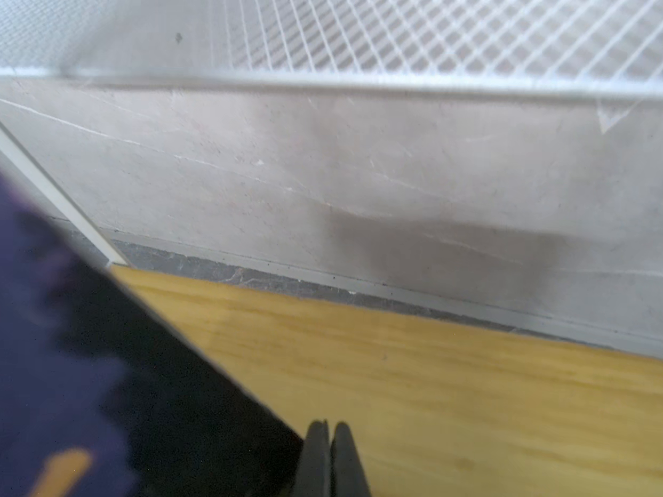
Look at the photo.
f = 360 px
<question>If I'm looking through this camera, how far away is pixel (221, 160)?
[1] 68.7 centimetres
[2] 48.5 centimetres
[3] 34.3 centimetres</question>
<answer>3</answer>
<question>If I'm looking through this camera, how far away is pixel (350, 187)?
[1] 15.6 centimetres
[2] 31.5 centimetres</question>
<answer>2</answer>
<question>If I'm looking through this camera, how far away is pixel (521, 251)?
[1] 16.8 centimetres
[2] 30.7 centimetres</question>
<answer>2</answer>
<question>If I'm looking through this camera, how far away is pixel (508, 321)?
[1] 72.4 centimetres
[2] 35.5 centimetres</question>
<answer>2</answer>
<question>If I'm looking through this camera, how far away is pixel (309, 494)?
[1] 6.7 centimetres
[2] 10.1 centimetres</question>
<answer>1</answer>
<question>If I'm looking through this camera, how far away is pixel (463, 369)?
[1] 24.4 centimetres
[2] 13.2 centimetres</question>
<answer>2</answer>
